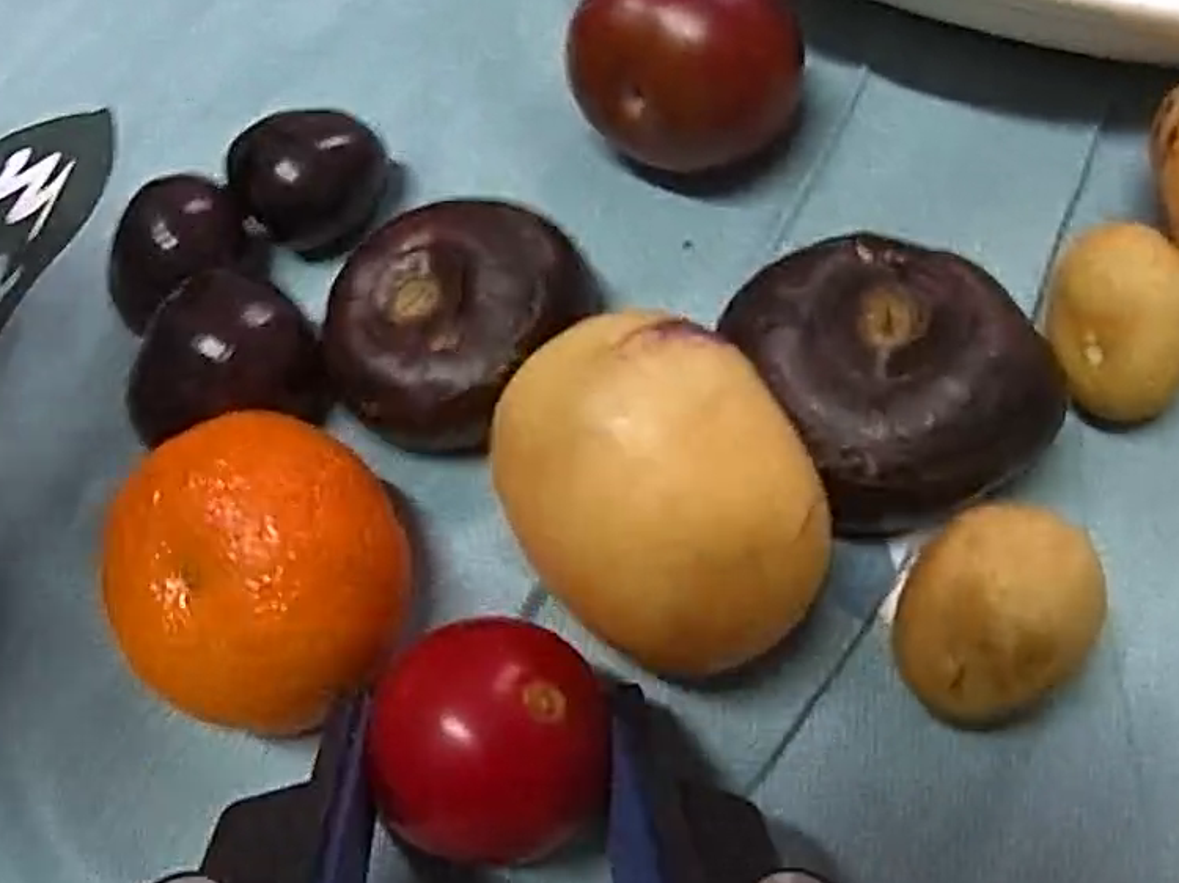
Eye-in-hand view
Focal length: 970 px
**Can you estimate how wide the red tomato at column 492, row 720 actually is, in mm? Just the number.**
28

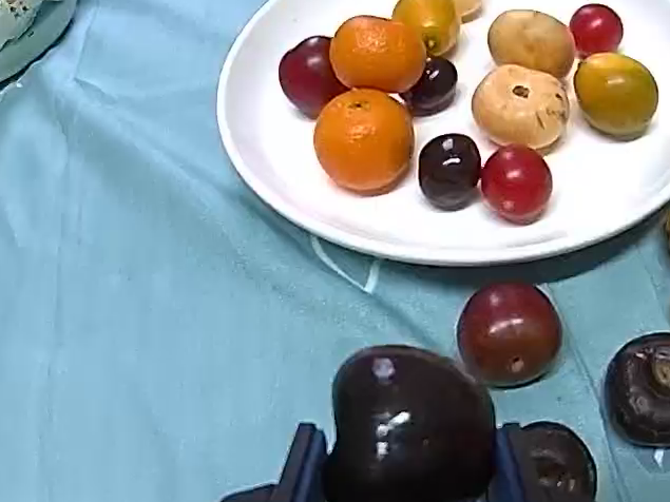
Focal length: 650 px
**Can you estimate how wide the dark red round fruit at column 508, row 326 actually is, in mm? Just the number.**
39

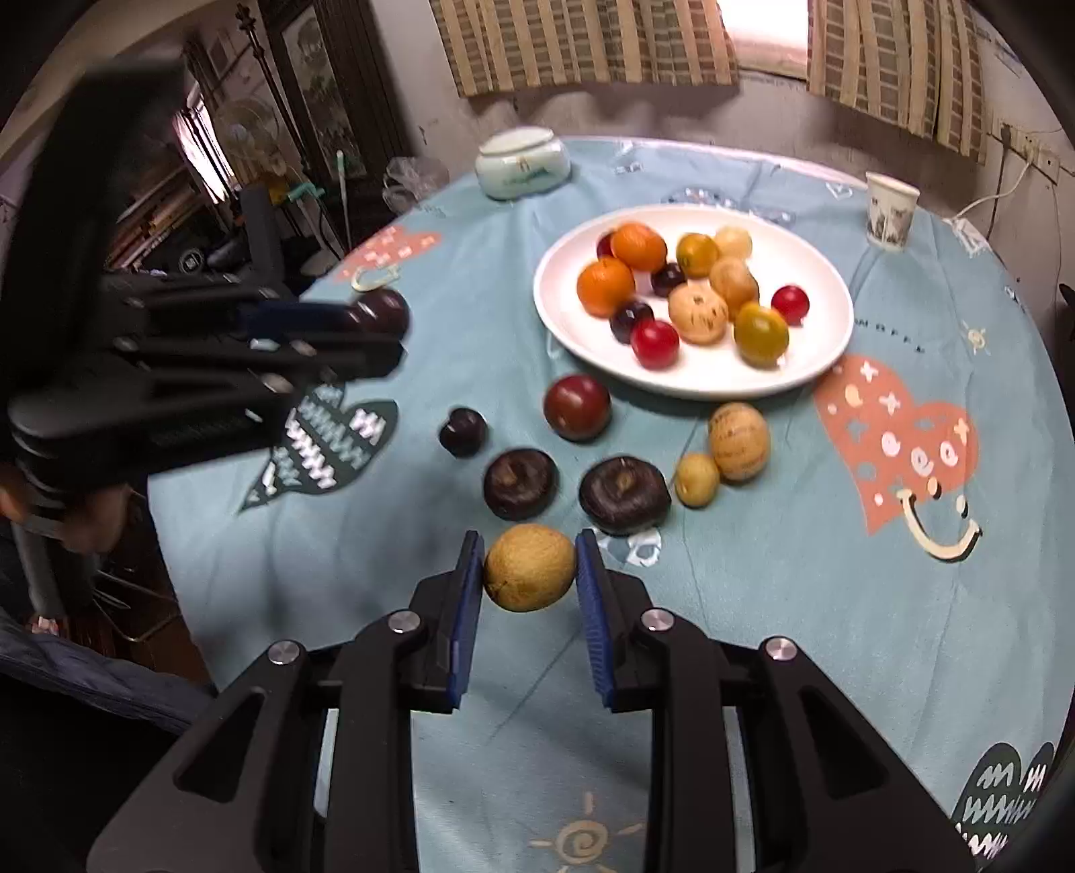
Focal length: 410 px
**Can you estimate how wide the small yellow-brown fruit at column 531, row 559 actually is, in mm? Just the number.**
24

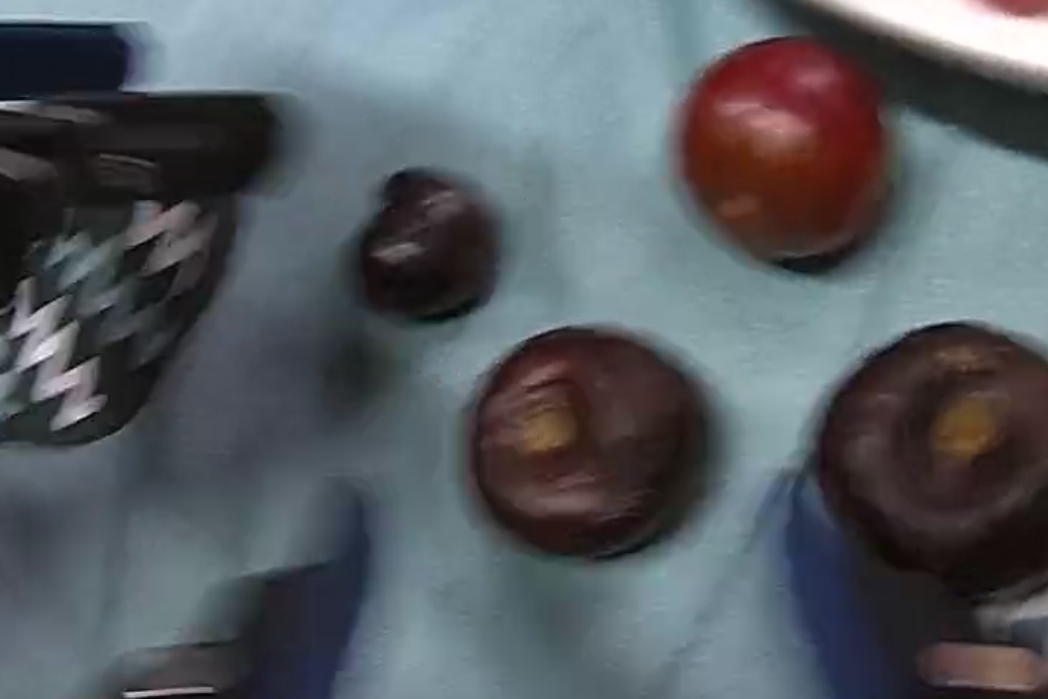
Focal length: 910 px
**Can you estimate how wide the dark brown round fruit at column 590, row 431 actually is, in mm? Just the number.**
40

